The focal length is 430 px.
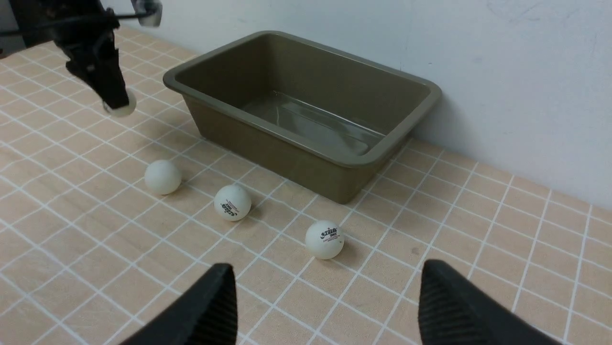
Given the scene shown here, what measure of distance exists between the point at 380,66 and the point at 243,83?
0.21m

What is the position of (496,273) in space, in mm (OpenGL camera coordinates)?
(185, -96, -446)

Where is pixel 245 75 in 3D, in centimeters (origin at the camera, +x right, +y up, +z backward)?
(-10.6, 15.8, -65.6)

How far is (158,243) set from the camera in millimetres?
454

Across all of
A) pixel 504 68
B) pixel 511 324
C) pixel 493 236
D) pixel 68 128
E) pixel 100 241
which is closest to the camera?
pixel 511 324

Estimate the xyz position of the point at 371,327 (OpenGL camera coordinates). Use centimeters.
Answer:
(5.0, -13.2, -38.9)

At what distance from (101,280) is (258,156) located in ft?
0.73

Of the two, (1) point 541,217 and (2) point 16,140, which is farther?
(2) point 16,140

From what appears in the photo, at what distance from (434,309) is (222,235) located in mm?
384

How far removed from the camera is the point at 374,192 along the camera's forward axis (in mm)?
535

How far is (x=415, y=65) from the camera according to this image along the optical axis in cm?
58.2

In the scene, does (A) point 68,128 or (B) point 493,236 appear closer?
(B) point 493,236

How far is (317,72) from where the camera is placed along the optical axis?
25.59 inches

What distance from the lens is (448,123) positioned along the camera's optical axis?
1.961 ft

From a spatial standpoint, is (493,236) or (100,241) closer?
(100,241)

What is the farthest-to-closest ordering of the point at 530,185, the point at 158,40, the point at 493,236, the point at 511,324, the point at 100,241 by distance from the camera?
the point at 158,40 > the point at 530,185 > the point at 493,236 > the point at 100,241 > the point at 511,324

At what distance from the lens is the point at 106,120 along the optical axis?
0.62 metres

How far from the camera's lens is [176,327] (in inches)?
3.25

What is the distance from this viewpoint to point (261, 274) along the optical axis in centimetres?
42.9

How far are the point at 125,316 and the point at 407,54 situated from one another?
45.4 cm

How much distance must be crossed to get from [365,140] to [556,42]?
0.843ft

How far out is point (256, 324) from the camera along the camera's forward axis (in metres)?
0.39
